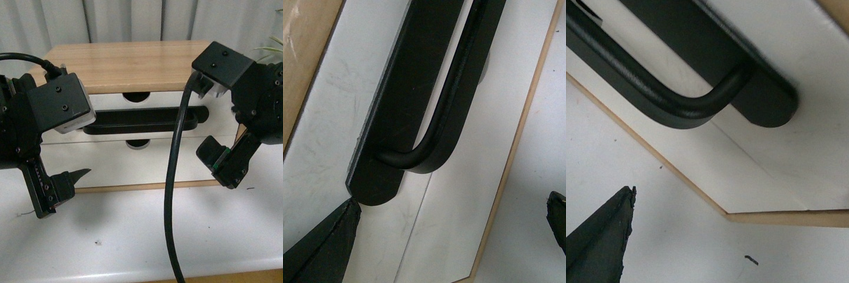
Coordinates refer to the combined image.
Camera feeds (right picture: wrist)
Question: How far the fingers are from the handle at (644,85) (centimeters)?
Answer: 4.9

